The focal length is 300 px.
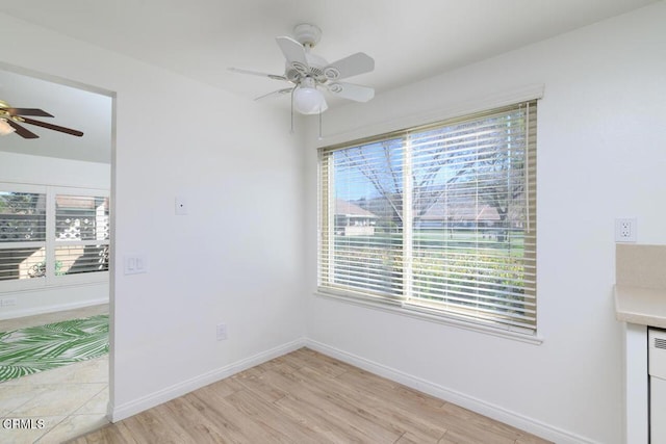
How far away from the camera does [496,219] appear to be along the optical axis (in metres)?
2.05

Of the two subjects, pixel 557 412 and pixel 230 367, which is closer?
pixel 557 412

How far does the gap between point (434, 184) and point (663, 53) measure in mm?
1315

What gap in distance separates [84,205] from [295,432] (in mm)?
5414

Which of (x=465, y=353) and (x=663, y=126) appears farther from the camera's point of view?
(x=465, y=353)

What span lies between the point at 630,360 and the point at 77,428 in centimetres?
295

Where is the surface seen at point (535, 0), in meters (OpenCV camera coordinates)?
(1.00, -1.10, 1.51)

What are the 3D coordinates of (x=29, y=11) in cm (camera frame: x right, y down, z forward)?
(-160, -111, 161)

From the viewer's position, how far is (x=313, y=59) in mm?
1507

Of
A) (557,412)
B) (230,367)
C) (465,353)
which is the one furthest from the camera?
(230,367)

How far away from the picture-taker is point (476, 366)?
210cm

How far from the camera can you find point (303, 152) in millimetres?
3240

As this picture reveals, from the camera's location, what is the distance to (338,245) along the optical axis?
303 cm

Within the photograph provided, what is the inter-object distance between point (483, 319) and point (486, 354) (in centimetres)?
22

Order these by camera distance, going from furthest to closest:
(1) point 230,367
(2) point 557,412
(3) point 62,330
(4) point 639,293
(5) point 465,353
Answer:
(3) point 62,330
(1) point 230,367
(5) point 465,353
(2) point 557,412
(4) point 639,293

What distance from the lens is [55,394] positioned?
2.31 m

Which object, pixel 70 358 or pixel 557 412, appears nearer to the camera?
pixel 557 412

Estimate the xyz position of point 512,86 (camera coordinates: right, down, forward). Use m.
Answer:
(1.15, -0.86, 1.95)

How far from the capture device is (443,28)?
5.68 feet

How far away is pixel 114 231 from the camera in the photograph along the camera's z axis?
2.02m

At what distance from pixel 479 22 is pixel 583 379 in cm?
208

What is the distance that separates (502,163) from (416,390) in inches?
70.4

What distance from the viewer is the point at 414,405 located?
7.14 ft
